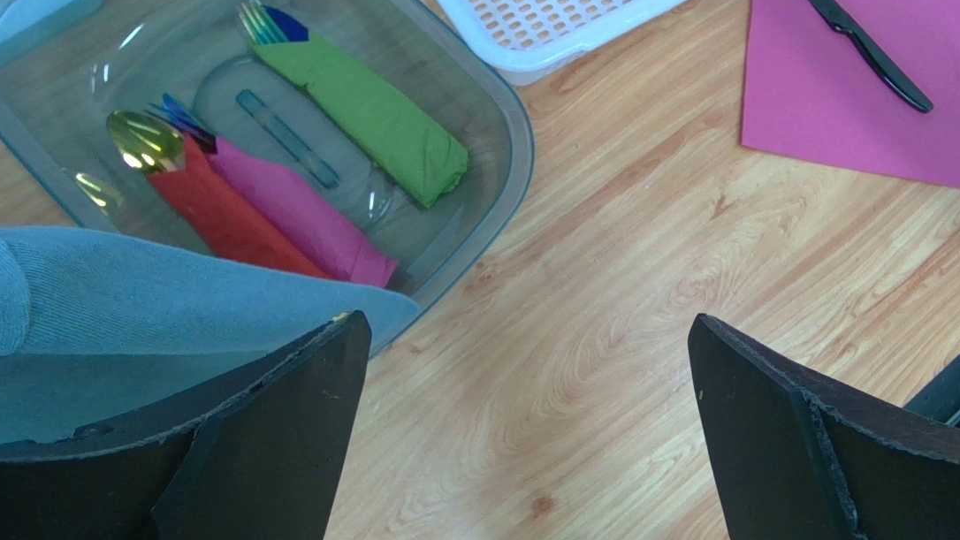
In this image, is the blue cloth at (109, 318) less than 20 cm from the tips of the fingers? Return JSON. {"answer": true}
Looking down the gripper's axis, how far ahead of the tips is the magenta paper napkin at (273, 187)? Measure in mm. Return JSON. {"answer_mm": 213}
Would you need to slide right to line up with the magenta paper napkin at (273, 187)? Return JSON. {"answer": false}
